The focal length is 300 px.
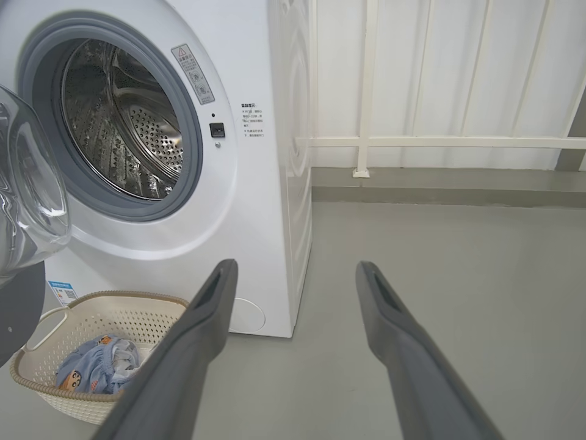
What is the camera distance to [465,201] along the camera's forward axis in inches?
47.57

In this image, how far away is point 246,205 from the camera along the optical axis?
497mm

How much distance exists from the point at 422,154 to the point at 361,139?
0.33m

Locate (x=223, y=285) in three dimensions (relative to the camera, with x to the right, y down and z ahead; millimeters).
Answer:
(-20, 19, 87)

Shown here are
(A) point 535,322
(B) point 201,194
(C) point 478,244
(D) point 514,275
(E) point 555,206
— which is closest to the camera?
(B) point 201,194

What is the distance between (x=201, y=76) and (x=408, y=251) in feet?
2.57

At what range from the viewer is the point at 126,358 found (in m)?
0.60

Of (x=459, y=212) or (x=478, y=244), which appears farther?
(x=459, y=212)

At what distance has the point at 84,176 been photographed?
1.911 ft

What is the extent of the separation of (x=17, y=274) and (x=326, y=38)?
116.6 centimetres

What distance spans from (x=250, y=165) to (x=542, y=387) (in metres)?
0.66

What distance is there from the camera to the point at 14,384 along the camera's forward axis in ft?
1.96

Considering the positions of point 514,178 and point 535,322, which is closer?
point 535,322

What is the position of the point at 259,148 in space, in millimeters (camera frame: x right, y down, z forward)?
(-50, -106, 445)

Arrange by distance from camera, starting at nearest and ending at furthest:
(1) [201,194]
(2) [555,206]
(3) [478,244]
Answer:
(1) [201,194], (3) [478,244], (2) [555,206]

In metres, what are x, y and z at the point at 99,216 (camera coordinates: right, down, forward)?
(-0.382, -0.008, 0.582)

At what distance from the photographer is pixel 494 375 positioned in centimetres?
57.9

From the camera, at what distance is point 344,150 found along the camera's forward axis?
1345 millimetres

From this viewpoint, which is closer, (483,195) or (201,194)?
(201,194)

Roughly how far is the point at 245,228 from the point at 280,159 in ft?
0.44

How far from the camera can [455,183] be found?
4.058 ft

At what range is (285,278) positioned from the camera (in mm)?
564

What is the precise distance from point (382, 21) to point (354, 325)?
41.34 inches
